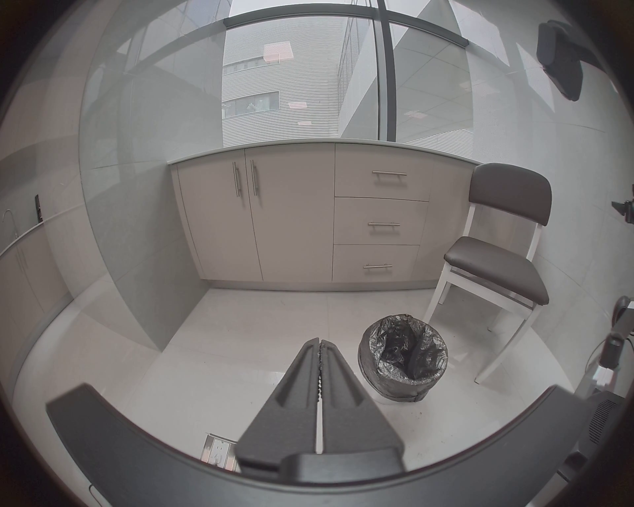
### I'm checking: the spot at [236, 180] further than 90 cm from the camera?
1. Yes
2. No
2

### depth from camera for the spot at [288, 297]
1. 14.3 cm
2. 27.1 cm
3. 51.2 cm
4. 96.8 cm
4

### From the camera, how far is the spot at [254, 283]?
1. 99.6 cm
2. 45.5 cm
1

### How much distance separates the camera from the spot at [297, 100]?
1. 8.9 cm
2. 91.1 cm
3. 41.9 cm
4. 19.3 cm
2

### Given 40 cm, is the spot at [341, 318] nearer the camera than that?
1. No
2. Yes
1

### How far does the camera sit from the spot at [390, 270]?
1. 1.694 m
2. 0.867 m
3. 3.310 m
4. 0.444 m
2

